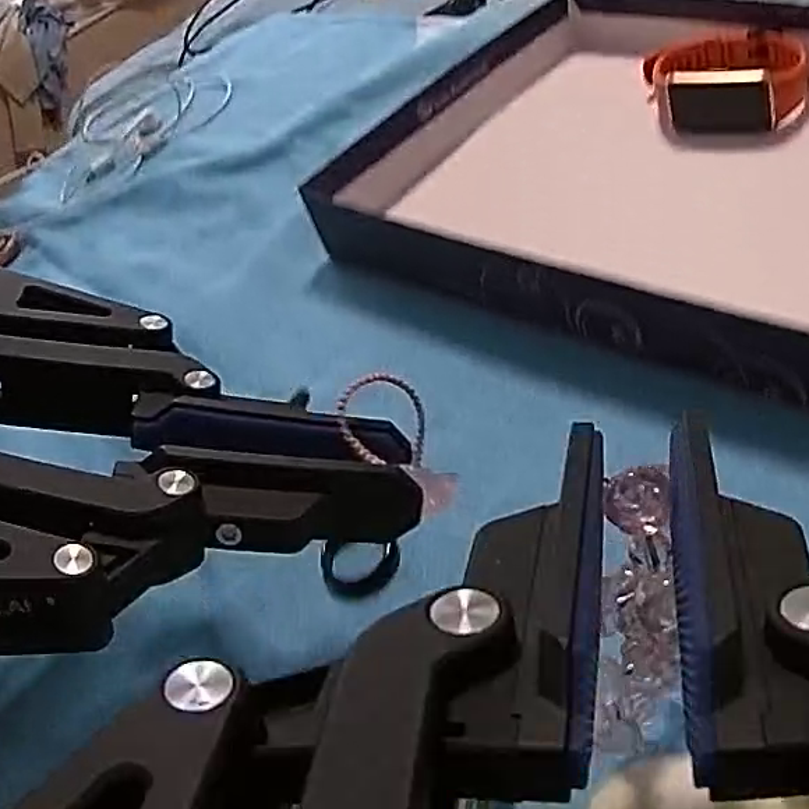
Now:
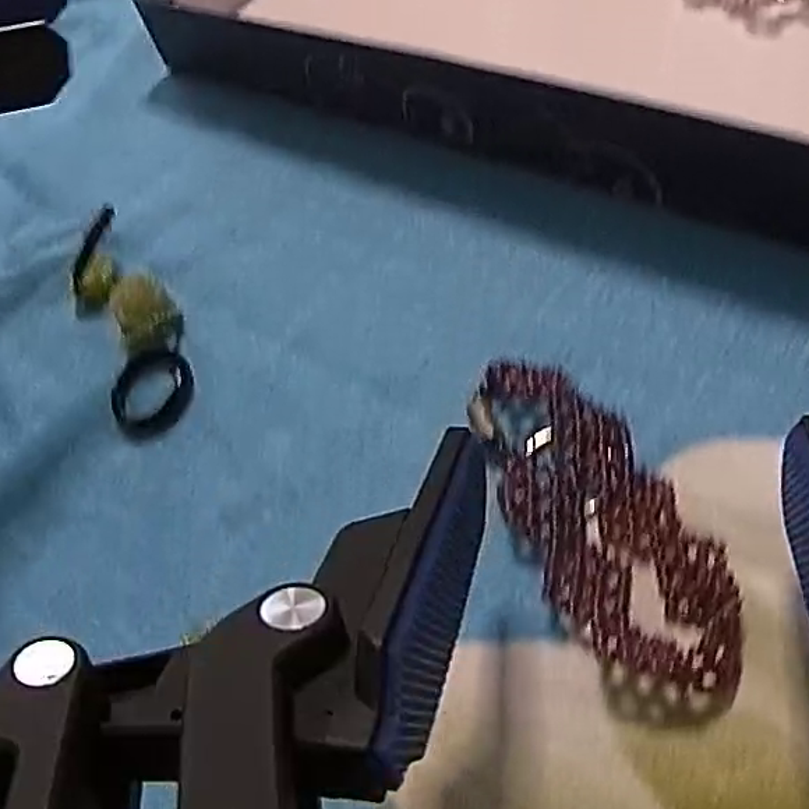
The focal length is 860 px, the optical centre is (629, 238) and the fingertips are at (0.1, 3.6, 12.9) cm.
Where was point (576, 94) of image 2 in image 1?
[739, 318]
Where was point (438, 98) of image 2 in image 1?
[611, 312]
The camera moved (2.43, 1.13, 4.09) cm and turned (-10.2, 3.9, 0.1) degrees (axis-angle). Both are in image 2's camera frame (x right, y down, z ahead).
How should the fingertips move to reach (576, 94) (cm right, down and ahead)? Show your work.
Match in image 1: (739, 318)
Lens distortion: small
Without the rotation = (739, 318) rotated by (10.2, -3.9, -0.1) degrees = (680, 164)
Shift in x = 680 - 576 = 104 px
Pixels from centre = 680 - 629 = 51 px
Depth = (focal length * move right - pixels from centre * move ahead) / shift = (860 * 2.43 - 51 * 4.09) / 104 = (2089.8 - 208.59) / 104 = 1881.21 / 104 = 18.1 cm
Right of the camera = (x - centre x) * depth / focal length = (576 - 629) * 18.1 / 860 = -1.1 cm
Down from the camera = (y - centre y) * depth / focal length = (94 - 238) * 18.1 / 860 = -3.0 cm
Offset = (right, down, depth) - fingertips = (-1.1, -3.0, 18.1) - (0.1, 3.6, 12.9) = (-1.2, -6.6, 5.2) cm
Between the fingers? no
